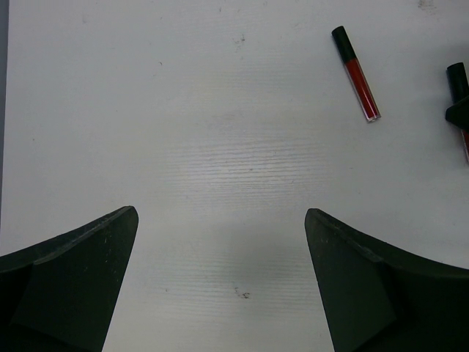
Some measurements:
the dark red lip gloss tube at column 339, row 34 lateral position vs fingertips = Right by 11 cm
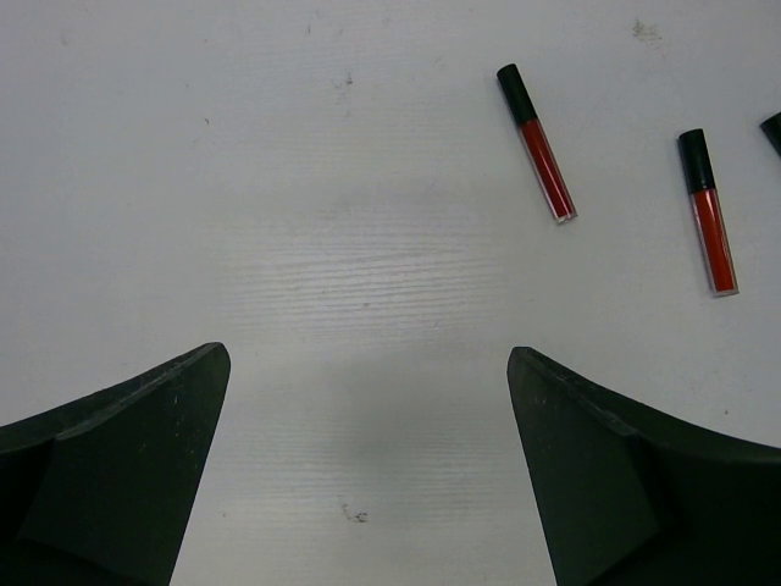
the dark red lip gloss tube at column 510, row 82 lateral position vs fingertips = Right by 8 cm
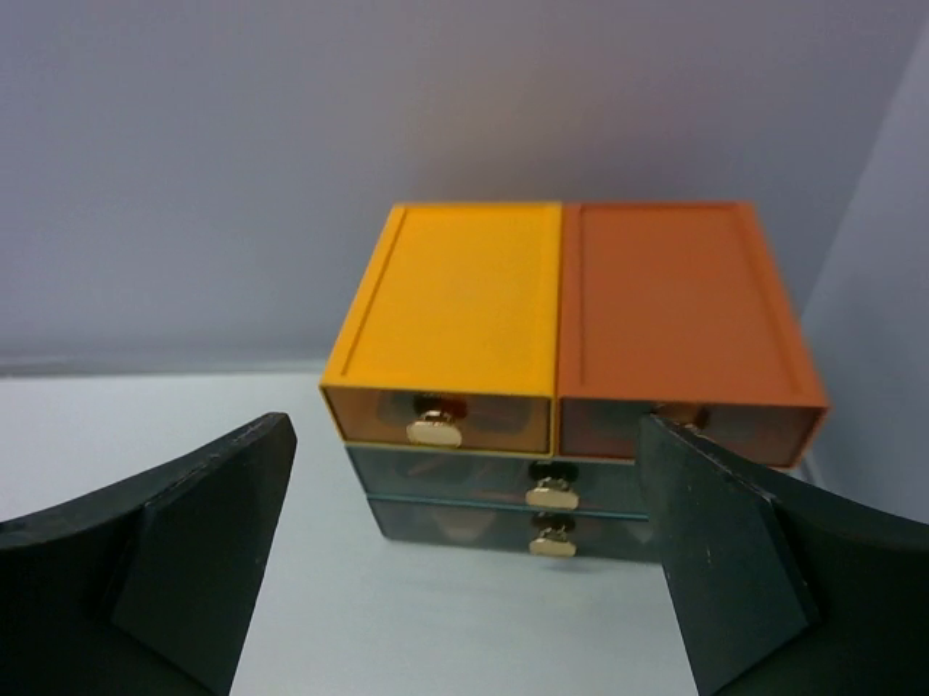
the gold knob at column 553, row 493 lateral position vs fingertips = Right by 7 cm
